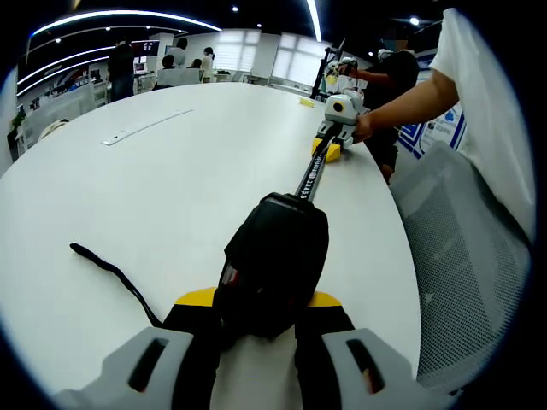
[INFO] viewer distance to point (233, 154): 28.7 centimetres
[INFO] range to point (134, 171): 20.4 centimetres
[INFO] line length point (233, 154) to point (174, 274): 21.7 centimetres
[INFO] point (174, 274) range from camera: 12.6 centimetres
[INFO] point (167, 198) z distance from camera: 18.3 centimetres
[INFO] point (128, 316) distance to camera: 8.8 centimetres
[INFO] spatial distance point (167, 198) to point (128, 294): 11.5 centimetres
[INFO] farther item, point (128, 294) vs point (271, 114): point (271, 114)
